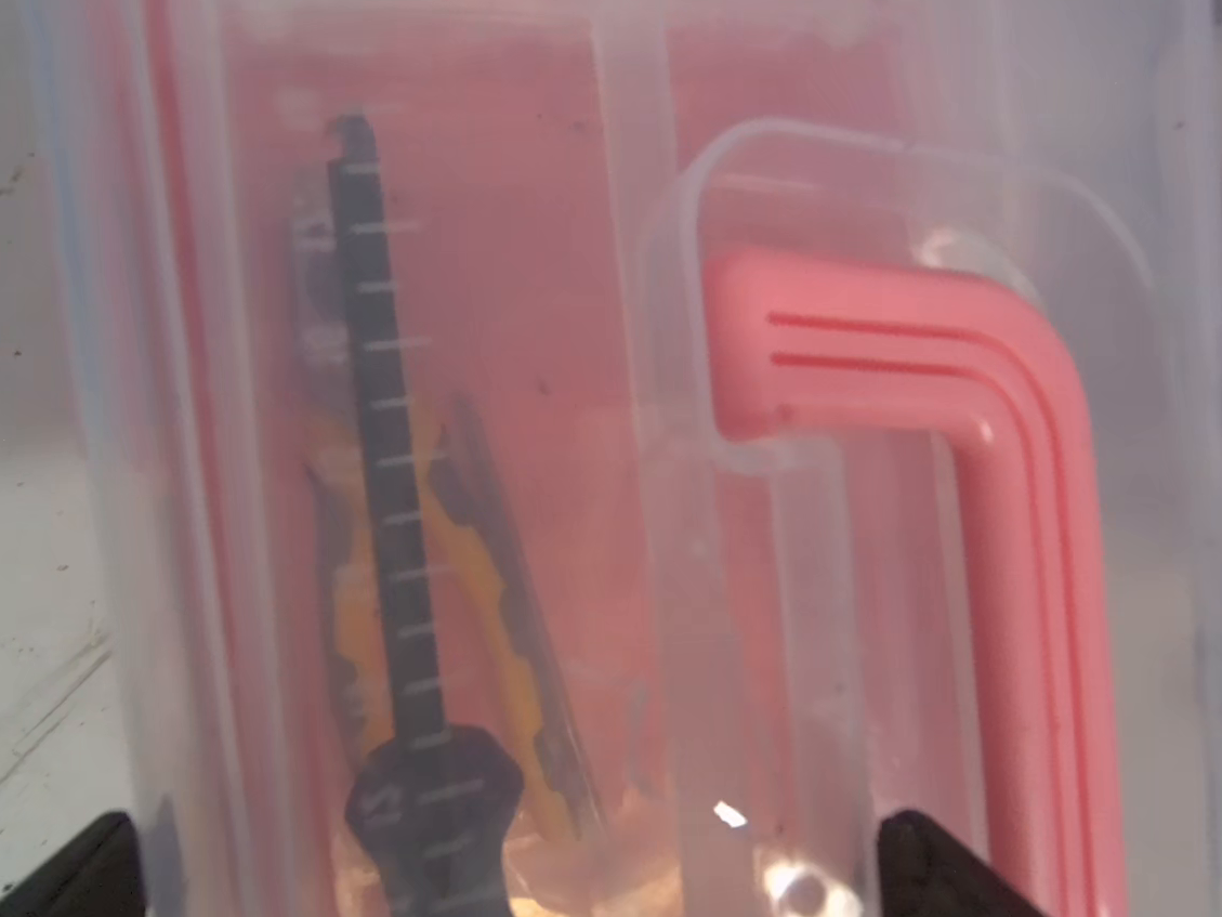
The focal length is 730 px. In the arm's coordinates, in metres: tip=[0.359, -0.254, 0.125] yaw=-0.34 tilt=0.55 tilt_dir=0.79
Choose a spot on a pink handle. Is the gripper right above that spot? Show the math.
Pink handle: at (842, 345)
Going straight down, the gripper lands at: (427, 651)
Error right in the image ≈ 0.037 m
Error up in the image ≈ 0.061 m
Image right, in the arm's axes = (cos(yaw), sin(yaw)) = (cos(-0.34), sin(-0.34)) = (0.943, -0.333)
Image up, in the arm's axes = (-sin(yaw), cos(yaw)) = (0.333, 0.943)
Move = error right × image right + error up × image up = 0.037 × (0.943, -0.333) + 0.061 × (0.333, 0.943) = (0.055, 0.045) m
Target = tip + move = (0.359, -0.254) + (0.055, 0.045) = (0.414, -0.209) m
Distance to move = √(0.055² + 0.045²) = 0.071 m
Lined up (within 0.02 m)? 0.071 ≥ 0.02, so no
